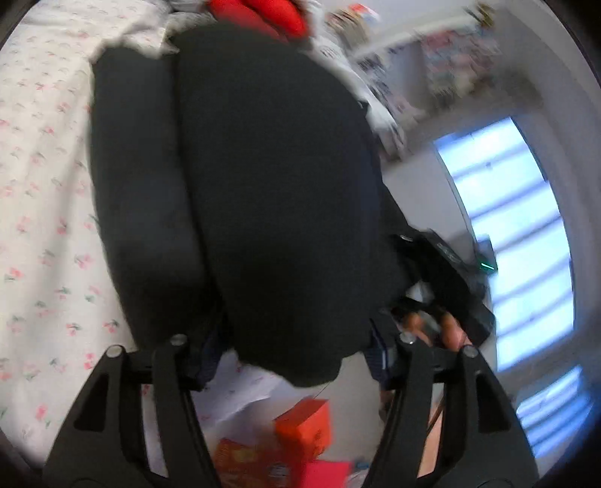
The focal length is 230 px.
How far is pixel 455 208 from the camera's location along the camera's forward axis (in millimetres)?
1675

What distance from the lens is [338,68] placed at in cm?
62.2

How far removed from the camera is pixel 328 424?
0.676 m

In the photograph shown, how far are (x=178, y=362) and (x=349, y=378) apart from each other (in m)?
1.335

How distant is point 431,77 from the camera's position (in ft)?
4.276

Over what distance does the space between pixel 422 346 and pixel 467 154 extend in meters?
2.460

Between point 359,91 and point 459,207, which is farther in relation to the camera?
point 459,207

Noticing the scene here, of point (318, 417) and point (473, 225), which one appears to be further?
point (473, 225)

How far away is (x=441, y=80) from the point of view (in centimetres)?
130.3

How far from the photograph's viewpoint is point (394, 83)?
4.912ft

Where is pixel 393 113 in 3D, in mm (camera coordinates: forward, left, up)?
(1703, -915, 1085)

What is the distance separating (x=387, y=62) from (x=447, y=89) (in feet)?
2.180

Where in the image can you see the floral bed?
(41, 187)

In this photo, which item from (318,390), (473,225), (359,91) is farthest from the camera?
(473,225)

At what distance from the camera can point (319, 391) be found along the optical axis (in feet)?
2.774

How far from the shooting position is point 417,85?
1.458 metres

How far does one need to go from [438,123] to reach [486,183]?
73.5cm

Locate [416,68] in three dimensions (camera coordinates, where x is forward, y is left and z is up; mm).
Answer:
(1270, -992, 1325)

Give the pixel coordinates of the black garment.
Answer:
(270, 195)
